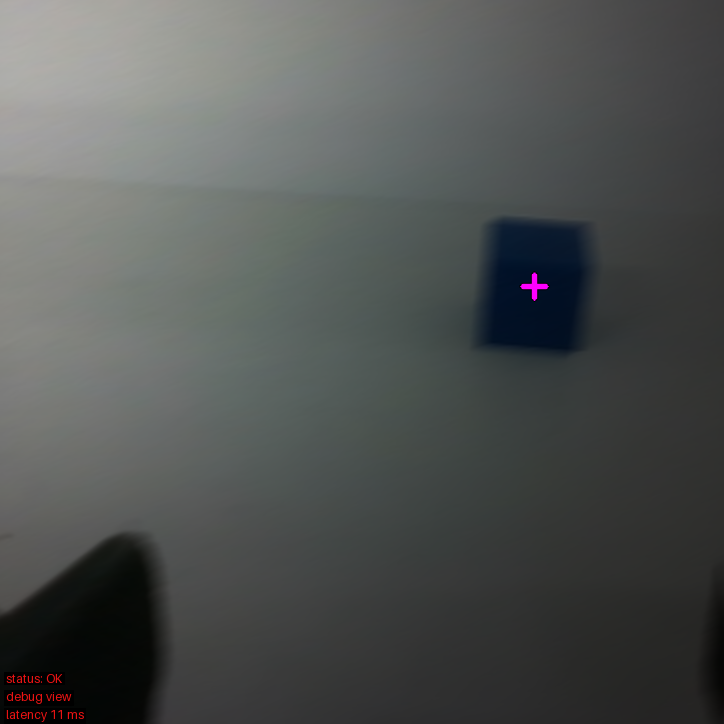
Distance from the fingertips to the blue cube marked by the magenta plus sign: 342mm.
